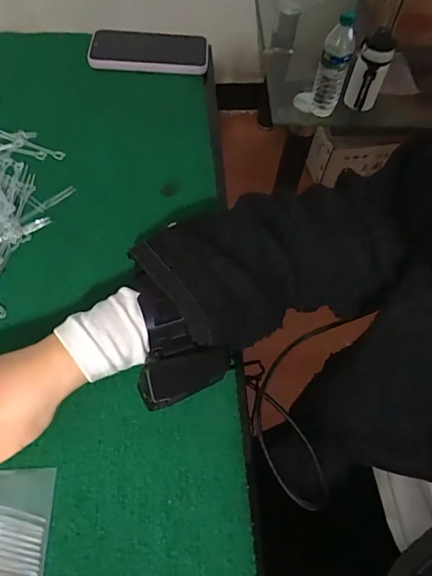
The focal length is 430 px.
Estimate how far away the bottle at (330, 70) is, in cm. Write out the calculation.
Edge pixels: (348, 11), (320, 117)
Real size ≈ 25.3 cm
Apparent size = √((348 - 320)² + (117 - 11)²) = 110 px
Distance from the camera = focal length · real size / apparent size = 430 · 25.3 / 110 = 98.9 cm
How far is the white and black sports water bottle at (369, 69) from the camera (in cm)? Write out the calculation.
Edge pixels: (385, 28), (354, 110)
Real size ≈ 20.6 cm
Apparent size = √((385 - 354)² + (110 - 28)²) = 88 px
Distance from the camera = focal length · real size / apparent size = 430 · 20.6 / 88 = 100.7 cm
